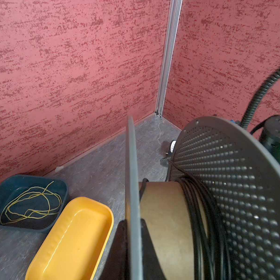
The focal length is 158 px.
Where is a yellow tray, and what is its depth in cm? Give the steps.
Location: (78, 242)
Edge pixels: (47, 235), (101, 256)
Span in the image = sqrt((101 - 47)^2 + (256 - 235)^2) = 58 px
Real span: about 16.7 cm
Depth = focal length * real span / span in the image = 158 * 16.7 / 58 = 45.5 cm
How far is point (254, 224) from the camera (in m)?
0.079
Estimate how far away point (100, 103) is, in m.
0.658
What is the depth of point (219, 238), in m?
0.098
